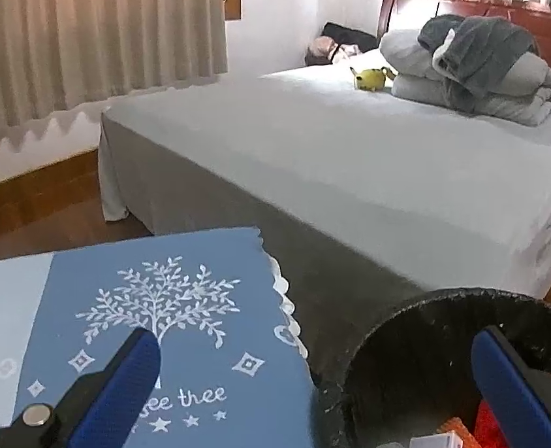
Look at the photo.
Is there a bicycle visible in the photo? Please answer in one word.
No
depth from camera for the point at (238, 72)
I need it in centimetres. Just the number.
261.3
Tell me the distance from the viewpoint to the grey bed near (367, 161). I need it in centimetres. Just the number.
94.1
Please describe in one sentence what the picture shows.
The picture shows a bedroom with a large bed covered in a pale grey sheet, a blue cloth printed with a white tree, and a round black container in the foreground.
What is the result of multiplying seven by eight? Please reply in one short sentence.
Seven multiplied by eight is fifty-six.
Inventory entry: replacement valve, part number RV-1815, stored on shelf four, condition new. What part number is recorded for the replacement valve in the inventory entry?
The recorded part number is RV-1815.
